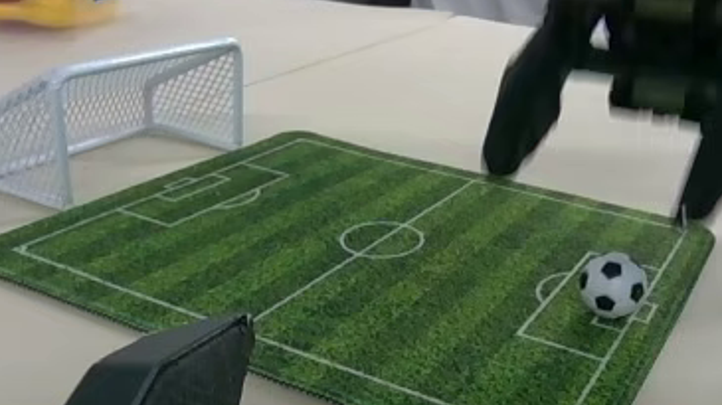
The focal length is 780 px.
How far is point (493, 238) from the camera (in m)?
0.322
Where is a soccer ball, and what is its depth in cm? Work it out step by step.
Location: (614, 285)
Endpoints: (588, 261), (637, 310)
Span in the image = sqrt((637 - 588)^2 + (310 - 261)^2) = 69 px
True span: about 2.4 cm
Distance = focal length * true span / span in the image = 780 * 2.4 / 69 = 27.1 cm
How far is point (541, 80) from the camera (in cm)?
28.8
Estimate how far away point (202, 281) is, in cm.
27.3
